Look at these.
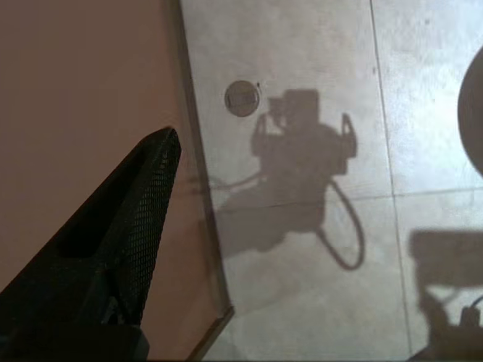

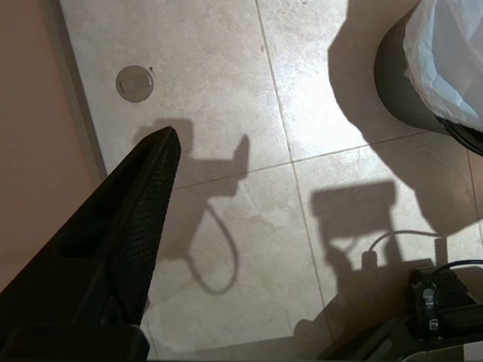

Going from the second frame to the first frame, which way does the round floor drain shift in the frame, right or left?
right
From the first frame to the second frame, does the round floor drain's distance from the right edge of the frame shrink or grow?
grow
